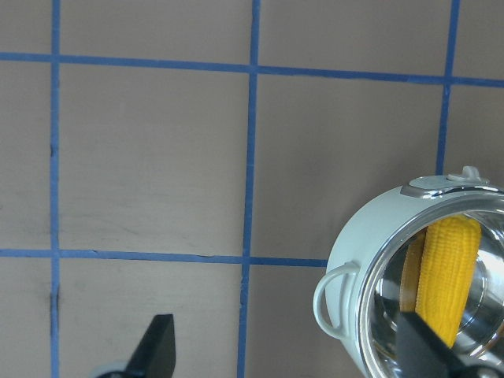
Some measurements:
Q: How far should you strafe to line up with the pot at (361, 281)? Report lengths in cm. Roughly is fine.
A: right 9cm
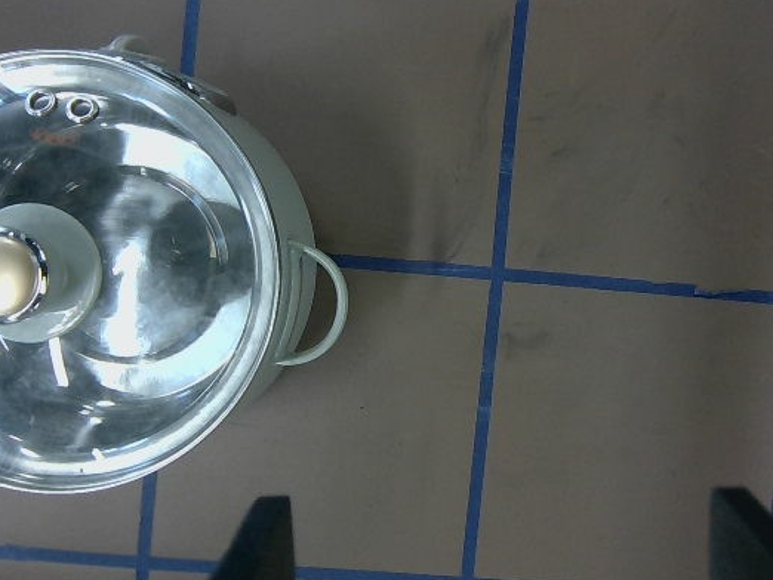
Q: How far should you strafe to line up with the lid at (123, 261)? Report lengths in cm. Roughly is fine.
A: left 20cm
